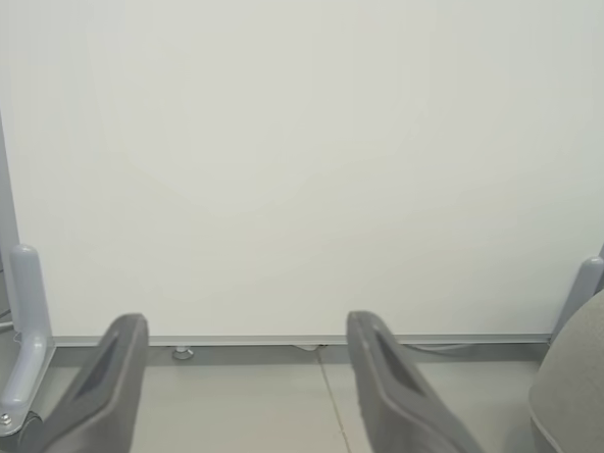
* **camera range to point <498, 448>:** 29.2 inches
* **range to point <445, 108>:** 27.9 inches
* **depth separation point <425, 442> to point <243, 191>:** 24.7 inches
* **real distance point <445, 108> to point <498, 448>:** 19.6 inches
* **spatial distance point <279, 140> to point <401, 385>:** 24.1 inches
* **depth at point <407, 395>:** 3.0 inches
